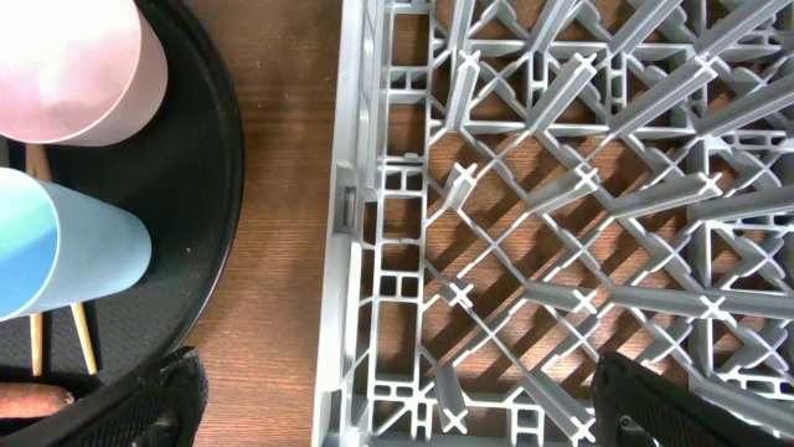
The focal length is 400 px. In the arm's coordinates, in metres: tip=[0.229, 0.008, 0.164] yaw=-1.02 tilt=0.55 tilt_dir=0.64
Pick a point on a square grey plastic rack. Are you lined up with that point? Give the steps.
Square grey plastic rack: at (643, 70)
Spot straight below the gripper: (407, 308)
Gap right in the image ≈ 0.153 m
Gap up in the image ≈ 0.155 m
Image right, in the arm's axes = (cos(yaw), sin(yaw)) = (cos(-1.02), sin(-1.02)) = (0.523, -0.852)
Image up, in the arm's axes = (-sin(yaw), cos(yaw)) = (0.852, 0.523)
Move = gap right × image right + gap up × image up = 0.153 × (0.523, -0.852) + 0.155 × (0.852, 0.523) = (0.212, -0.049) m
Target = tip + move = (0.229, 0.008) + (0.212, -0.049) = (0.441, -0.041) m
Distance to move = √(0.212² + (-0.049)²) = 0.218 m
Lined up (within 0.02 m)? 0.218 ≥ 0.02, so no
